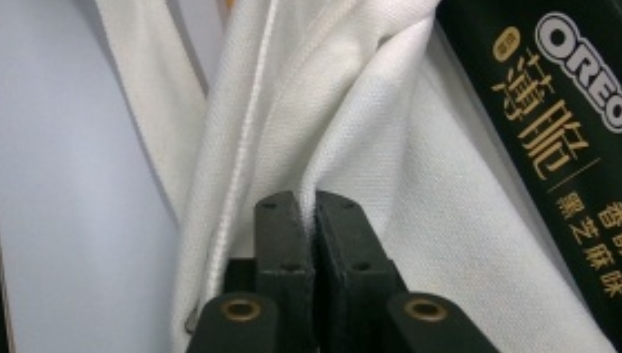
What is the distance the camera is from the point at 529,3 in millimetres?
156

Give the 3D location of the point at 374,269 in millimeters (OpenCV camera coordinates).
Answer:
(10, 15, 76)

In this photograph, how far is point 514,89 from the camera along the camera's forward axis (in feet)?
0.545

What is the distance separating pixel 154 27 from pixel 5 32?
0.047m

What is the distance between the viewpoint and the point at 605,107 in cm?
13.8

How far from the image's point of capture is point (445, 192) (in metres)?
0.133

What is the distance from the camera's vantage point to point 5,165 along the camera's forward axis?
0.422ft

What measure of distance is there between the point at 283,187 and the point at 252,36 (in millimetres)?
37

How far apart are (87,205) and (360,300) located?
0.294 ft

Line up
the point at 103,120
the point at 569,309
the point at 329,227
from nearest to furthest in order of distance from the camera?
the point at 329,227, the point at 569,309, the point at 103,120

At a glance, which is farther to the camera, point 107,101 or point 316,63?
point 107,101

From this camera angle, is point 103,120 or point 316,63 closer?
point 316,63

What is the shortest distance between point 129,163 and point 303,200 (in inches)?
2.44

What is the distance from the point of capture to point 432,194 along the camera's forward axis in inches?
5.27

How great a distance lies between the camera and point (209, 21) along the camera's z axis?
16.9 centimetres

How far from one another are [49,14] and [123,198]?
7.3 centimetres

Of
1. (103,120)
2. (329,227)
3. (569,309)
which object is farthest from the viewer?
(103,120)

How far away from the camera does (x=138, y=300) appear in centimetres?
12.1

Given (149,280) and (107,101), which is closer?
(149,280)

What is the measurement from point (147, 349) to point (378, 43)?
9.8cm

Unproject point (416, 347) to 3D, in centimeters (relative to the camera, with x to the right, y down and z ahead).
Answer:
(1.3, 2.2, 6.3)

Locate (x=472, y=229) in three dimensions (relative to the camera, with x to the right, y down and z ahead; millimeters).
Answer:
(41, 14, 128)

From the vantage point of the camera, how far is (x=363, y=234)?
3.42 inches
